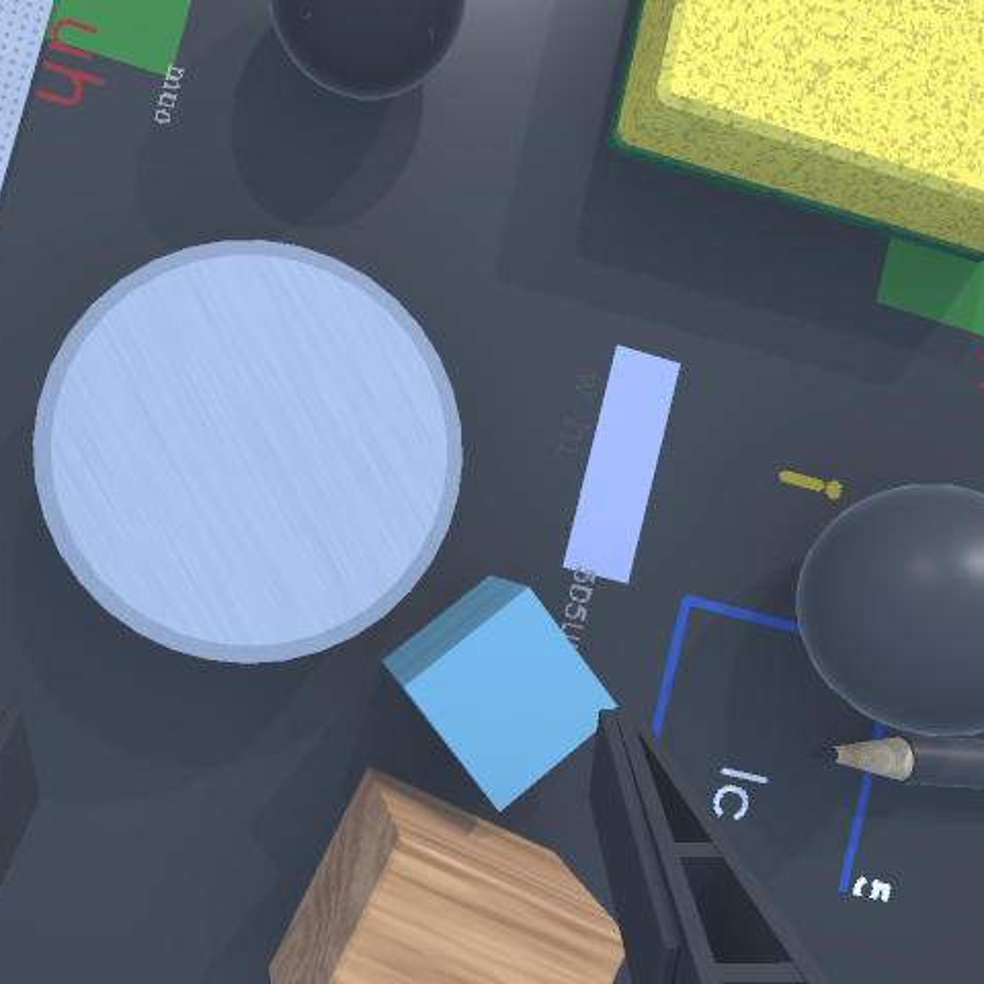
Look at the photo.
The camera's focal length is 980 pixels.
### Quick check: fingertips to the can, along the approach axis, how far?
Something like 8.6 centimeters.

### distance gripper fingertips→the cube at pixel (441, 903)?
I'd put it at 8.2 centimeters.

### The block at pixel (501, 687) - right of the hand or not? Yes or no?
Yes

